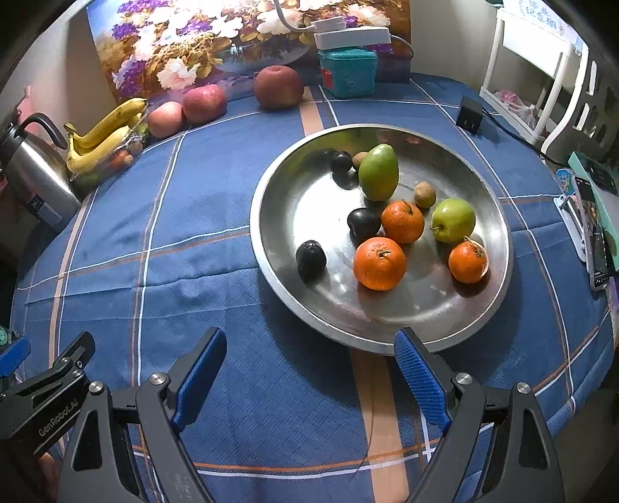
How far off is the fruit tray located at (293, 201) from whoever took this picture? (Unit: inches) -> 8.7 in
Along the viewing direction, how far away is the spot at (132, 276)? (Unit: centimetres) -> 21.0 cm
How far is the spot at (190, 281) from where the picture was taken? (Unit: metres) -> 0.200 m
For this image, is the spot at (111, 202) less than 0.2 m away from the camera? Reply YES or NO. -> NO
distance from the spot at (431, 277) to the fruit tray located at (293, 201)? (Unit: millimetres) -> 143 mm
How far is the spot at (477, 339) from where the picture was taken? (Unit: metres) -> 0.153 m
